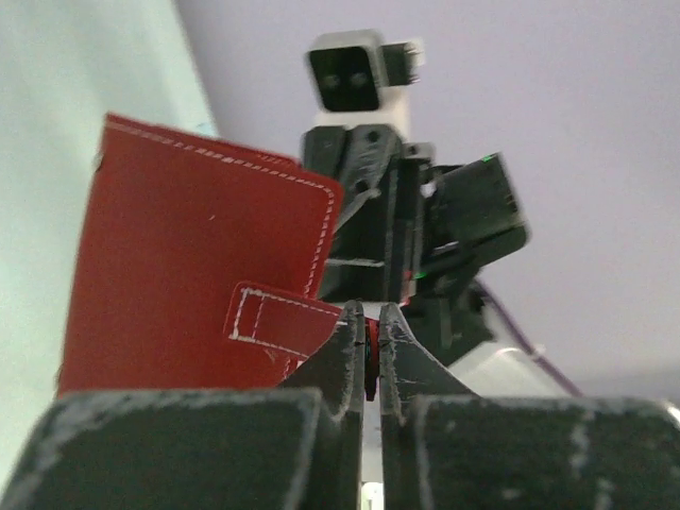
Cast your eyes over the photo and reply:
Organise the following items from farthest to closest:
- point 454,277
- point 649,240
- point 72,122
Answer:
1. point 649,240
2. point 72,122
3. point 454,277

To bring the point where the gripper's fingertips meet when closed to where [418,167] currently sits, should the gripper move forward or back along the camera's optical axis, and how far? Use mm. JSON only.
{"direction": "forward", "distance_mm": 115}

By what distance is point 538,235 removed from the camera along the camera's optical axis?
65.7 centimetres

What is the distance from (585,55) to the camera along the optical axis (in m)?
0.57

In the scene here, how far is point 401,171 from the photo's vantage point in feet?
0.87

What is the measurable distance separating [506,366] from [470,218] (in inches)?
5.20

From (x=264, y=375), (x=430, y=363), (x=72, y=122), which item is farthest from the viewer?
(x=72, y=122)

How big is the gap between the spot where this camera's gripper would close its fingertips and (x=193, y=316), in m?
0.06

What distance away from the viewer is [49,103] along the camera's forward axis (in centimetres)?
40.2

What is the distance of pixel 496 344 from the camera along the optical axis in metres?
0.35

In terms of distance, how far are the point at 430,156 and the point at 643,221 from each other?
52.9 cm

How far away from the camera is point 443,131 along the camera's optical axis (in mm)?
642

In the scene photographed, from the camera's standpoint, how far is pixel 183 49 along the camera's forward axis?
0.62 metres

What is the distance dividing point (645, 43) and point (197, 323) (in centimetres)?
66.6

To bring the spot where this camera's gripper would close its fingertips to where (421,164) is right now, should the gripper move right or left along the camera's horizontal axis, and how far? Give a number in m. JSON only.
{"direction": "right", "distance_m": 0.036}

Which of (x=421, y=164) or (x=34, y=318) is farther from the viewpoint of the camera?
(x=34, y=318)

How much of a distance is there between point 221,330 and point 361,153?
0.13 m

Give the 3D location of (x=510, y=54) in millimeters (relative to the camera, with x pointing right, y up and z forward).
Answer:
(229, 269, 593)

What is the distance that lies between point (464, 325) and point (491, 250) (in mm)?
62

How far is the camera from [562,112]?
60.1 cm

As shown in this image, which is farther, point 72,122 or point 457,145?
point 457,145

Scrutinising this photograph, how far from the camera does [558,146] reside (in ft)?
2.02

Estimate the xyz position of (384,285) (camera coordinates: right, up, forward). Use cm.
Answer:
(2.4, -1.6, 24.7)

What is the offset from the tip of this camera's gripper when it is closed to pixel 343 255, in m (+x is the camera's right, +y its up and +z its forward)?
(-0.009, 0.019, 0.095)

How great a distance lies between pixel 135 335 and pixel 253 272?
43 millimetres

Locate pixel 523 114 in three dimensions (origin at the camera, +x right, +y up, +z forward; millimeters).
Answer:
(254, 196, 613)
